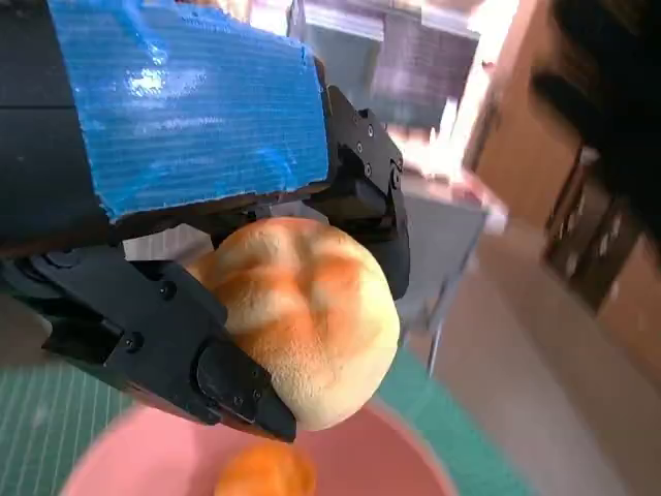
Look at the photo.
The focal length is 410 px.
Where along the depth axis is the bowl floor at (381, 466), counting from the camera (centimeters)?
26.5 centimeters
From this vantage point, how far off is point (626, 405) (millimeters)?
1718 millimeters
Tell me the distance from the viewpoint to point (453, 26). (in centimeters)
115.3 centimeters
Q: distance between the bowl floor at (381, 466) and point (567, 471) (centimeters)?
145.2 centimeters
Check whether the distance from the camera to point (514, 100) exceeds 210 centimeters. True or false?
True
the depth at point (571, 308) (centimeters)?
248.3 centimeters
